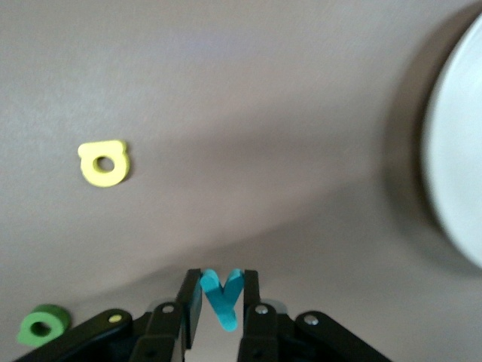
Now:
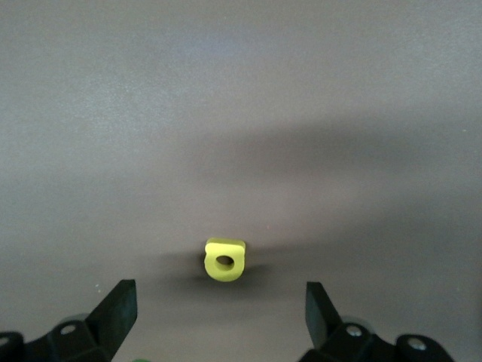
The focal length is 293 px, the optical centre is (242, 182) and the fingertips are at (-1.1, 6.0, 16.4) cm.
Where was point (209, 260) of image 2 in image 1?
[85, 164]
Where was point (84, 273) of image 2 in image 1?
out of view
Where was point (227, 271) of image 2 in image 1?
[106, 175]
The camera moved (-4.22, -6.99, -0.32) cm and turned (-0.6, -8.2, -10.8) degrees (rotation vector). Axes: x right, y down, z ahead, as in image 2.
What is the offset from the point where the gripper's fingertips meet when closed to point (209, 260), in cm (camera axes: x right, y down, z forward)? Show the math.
In image 1: (85, 164)
Lens distortion: small
Corrected for the turn = (85, 164) rotated by (0.6, 8.2, 10.8) degrees = (141, 139)
Disparity in y = 139 − 260 = -121 px
Pixels from centre = 139 − 182 = -43 px
Depth = (focal length × move down − pixels from centre × move ahead) ÷ disparity = (293 × (-6.99) − (-43) × (-0.32)) ÷ (-121) = (-2048.07 − 13.76) ÷ (-121) = -2061.83 ÷ (-121) = 17.0 cm
Right of the camera = (x − centre x) × depth ÷ focal length = (209 − 242) × 17.0 ÷ 293 = -1.9 cm
Down from the camera = (y − centre y) × depth ÷ focal length = (260 − 182) × 17.0 ÷ 293 = 4.5 cm
Offset = (right, down, depth) − fingertips = (-1.9, 4.5, 17.0) − (-1.1, 6.0, 16.4) = (-0.8, -1.5, 0.6) cm
If I closed now, would that point be between the fingertips? maybe
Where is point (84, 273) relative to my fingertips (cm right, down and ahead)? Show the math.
In image 1: out of view, so can't triangulate
Estimated depth ≈ 19.1 cm
Right of the camera = (x − centre x) × depth ÷ focal length = (84 − 242) × 19.1 ÷ 293 = -10.3 cm
Down from the camera = (y − centre y) × depth ÷ focal length = (273 − 182) × 19.1 ÷ 293 = 5.9 cm
Offset = (right, down, depth) − fingertips = (-10.3, 5.9, 19.1) − (-1.1, 6.0, 16.4) = (-9.2, -0.1, 2.7) cm
If I closed now, would that point be between the fingertips? no
